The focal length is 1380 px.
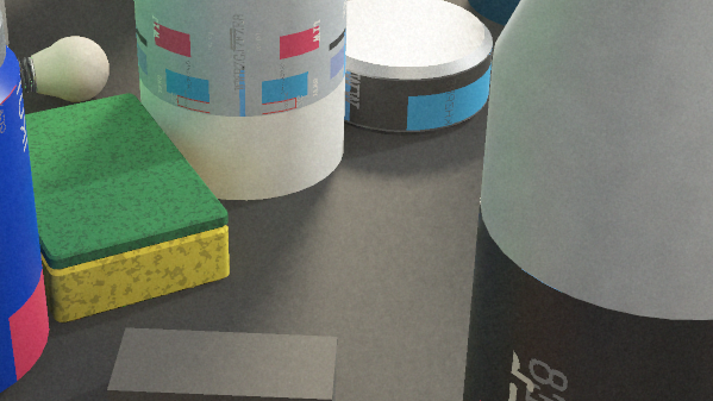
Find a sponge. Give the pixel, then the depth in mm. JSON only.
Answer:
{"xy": [118, 210], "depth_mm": 514}

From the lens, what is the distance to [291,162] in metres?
0.575

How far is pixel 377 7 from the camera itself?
2.158 ft

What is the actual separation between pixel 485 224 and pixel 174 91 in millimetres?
284

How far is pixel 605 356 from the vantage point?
279mm

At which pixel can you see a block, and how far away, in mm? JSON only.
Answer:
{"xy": [224, 387], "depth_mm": 447}

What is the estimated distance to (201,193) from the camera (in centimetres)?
52.5

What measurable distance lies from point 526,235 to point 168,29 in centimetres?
29.6

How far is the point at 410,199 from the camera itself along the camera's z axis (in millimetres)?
581

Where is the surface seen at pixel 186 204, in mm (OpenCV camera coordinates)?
(-64, 1, 518)

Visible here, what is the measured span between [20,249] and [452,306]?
0.162 metres

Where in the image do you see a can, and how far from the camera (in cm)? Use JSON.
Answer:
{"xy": [413, 64], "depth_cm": 60.9}

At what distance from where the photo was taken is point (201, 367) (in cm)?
45.5

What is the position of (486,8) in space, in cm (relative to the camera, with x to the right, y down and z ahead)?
(6.9, -10.2, 73.1)

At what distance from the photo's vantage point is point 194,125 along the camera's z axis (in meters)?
0.562

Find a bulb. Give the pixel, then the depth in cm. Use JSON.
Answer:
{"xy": [67, 69], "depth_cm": 62.4}

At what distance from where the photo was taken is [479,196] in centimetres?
58.4
